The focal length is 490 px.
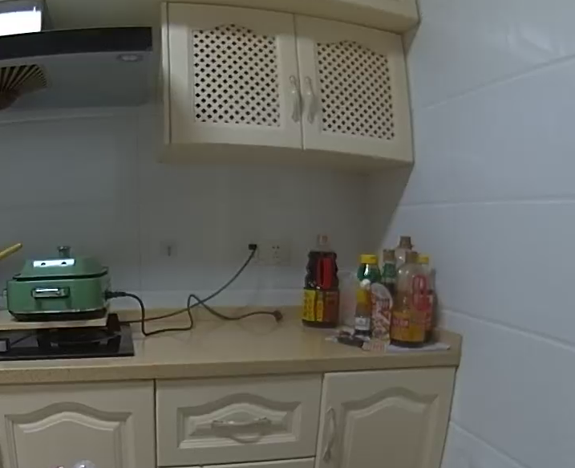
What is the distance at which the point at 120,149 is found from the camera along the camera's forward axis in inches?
65.16

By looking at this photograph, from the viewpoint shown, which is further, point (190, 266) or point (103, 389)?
point (190, 266)

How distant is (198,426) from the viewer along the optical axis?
3.929 ft

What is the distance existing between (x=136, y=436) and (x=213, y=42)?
1142 mm

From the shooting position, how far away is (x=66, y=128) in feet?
5.26

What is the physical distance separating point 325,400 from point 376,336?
0.28 metres

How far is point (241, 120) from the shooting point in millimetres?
1460

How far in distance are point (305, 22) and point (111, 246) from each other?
3.263 feet

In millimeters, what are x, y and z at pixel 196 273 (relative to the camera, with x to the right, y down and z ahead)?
(-312, 135, 1718)

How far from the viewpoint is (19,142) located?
1.56 m

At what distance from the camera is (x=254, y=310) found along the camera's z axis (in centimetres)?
176.8

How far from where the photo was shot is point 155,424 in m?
1.17

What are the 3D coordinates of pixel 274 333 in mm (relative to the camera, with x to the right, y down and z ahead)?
(-37, 305, 1543)

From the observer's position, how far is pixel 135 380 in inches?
45.51

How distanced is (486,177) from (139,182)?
110.7cm

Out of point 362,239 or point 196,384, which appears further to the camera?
point 362,239

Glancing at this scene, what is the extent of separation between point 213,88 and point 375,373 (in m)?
0.92

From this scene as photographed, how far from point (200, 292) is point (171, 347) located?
0.42m

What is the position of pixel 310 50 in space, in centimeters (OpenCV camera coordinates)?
(9.9, -57.8, 152.8)

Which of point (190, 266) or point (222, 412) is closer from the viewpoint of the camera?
point (222, 412)

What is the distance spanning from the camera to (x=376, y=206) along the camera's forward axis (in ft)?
6.15
